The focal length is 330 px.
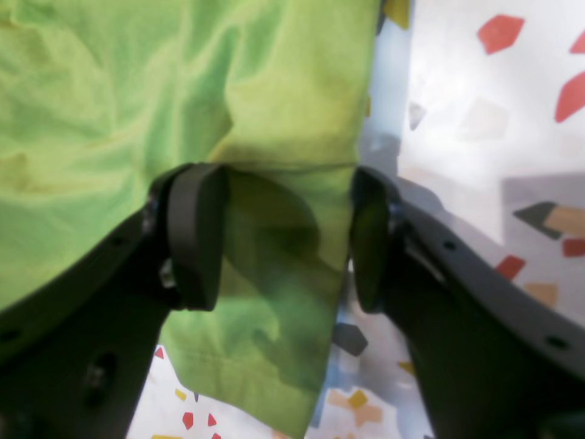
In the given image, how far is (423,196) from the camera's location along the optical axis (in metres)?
0.10

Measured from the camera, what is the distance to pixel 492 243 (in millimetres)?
91

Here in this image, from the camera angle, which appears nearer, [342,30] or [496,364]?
[496,364]

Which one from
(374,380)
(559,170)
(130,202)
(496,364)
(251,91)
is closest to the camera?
(496,364)

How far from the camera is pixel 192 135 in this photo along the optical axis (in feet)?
0.38

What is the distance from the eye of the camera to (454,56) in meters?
0.08

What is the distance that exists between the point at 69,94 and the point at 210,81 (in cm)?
7.8

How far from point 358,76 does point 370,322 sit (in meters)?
0.08

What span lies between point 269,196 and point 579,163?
7.8 centimetres

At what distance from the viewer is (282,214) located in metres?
0.10

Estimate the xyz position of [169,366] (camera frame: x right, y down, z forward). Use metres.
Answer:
(-0.069, 0.082, 0.183)

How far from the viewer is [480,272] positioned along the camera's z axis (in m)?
0.07

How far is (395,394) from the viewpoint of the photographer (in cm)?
11.8

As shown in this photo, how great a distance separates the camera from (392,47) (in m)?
0.09

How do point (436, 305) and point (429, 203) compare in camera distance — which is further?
point (429, 203)

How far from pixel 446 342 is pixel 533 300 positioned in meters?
0.02

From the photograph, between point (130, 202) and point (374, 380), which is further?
point (130, 202)

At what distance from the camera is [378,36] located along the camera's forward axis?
9.0 centimetres

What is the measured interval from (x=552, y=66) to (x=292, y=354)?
0.11 meters

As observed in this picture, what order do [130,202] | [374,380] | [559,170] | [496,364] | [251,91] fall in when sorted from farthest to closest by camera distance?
[130,202]
[374,380]
[251,91]
[559,170]
[496,364]

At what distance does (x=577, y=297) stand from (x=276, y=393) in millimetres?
96

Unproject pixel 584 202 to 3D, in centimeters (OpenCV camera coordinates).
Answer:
(6.8, -0.4, 8.0)

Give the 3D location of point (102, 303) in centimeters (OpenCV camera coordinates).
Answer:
(-3.8, 1.7, 6.6)
